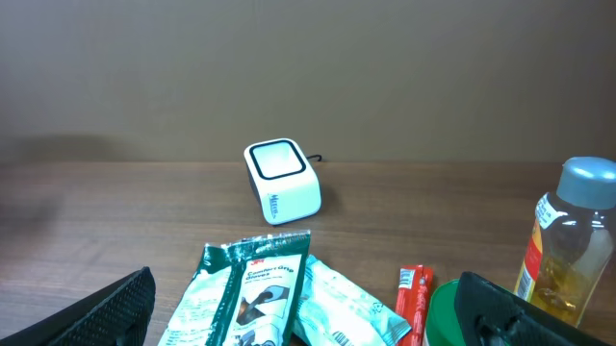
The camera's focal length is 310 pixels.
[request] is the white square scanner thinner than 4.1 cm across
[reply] No
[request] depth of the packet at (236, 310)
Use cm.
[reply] 28.5 cm or so.
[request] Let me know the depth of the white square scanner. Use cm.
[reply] Roughly 45.5 cm.
